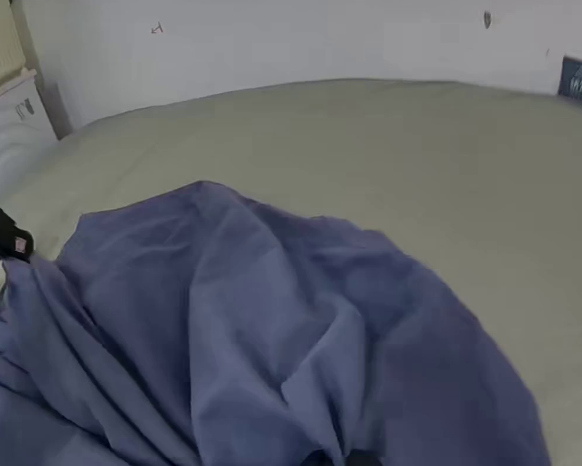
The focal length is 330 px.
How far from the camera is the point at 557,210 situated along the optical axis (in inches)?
10.74

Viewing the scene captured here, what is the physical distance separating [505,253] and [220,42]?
1.02 meters

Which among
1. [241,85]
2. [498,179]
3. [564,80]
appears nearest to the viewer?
[498,179]

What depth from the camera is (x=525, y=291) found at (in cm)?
20.4

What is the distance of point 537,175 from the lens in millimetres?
332

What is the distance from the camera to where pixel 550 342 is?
16.7 centimetres

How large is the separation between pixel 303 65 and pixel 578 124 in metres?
0.72

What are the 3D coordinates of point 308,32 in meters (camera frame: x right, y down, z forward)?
(0.028, -0.571, 0.858)

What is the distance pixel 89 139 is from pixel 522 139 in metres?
1.13

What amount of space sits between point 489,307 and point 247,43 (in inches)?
39.34

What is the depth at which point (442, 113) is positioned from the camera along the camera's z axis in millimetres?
532

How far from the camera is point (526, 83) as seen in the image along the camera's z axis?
716 millimetres

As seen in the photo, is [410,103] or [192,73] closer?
[410,103]

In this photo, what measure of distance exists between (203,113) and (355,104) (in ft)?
1.22

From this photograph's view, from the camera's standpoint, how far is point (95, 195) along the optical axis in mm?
512

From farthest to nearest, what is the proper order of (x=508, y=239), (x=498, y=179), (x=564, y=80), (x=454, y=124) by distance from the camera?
1. (x=564, y=80)
2. (x=454, y=124)
3. (x=498, y=179)
4. (x=508, y=239)

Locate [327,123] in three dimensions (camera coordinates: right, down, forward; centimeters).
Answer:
(5.5, -18.1, 53.8)

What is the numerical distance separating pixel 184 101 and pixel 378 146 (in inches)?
32.06

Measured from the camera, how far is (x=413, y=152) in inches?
16.07

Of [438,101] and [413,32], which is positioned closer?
[438,101]

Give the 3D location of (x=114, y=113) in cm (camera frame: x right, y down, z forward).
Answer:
(-71.5, -50.8, 121.9)

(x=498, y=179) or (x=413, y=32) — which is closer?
(x=498, y=179)

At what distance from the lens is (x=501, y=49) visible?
27.48 inches
